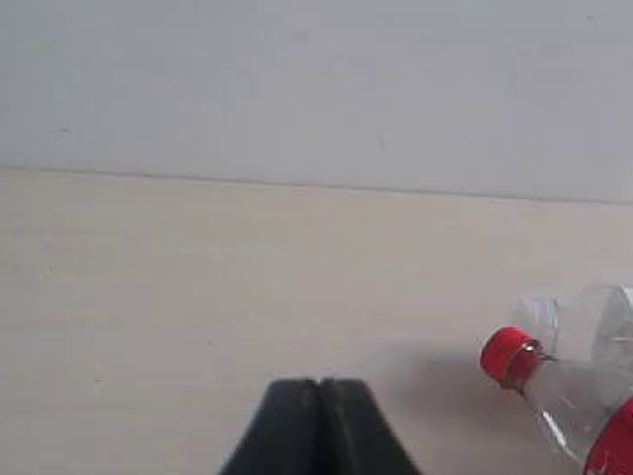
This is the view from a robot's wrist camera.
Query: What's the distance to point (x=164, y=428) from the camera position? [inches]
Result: 16.5 in.
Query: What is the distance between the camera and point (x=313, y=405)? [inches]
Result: 4.2 in.
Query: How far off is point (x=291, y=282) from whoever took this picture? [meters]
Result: 0.564 m.
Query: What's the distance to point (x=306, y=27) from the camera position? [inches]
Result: 25.4 in.
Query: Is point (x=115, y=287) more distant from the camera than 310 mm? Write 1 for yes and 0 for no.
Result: 1
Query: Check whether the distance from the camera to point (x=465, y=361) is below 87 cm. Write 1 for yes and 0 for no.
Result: 1
